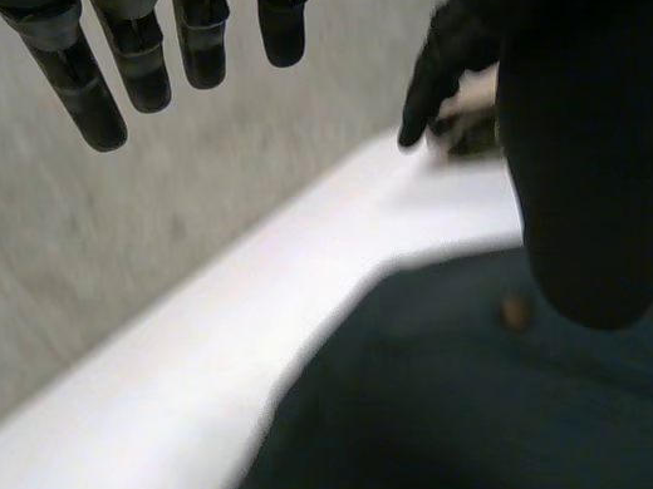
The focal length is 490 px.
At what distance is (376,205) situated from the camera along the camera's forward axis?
1.860ft

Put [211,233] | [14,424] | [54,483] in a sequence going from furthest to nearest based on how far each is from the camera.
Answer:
[211,233] → [14,424] → [54,483]

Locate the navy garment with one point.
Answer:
(486, 457)

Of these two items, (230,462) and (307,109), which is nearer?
(230,462)

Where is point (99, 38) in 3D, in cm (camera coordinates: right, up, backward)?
(-28.6, 26.0, -61.2)

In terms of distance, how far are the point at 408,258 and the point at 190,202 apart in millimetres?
389

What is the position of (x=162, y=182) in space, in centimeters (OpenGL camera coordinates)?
(-22.6, 8.5, -66.9)

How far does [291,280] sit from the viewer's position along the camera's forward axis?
1.594 ft

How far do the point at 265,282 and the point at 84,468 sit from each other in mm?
236

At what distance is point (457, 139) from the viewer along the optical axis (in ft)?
1.899

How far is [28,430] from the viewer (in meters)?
0.456

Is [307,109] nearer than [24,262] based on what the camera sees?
No

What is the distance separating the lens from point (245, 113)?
29.78 inches

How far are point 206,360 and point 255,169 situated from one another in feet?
1.347

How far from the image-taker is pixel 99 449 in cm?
37.0

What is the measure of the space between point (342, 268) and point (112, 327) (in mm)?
339

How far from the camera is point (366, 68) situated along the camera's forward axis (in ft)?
3.042

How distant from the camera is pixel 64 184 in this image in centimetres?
58.5
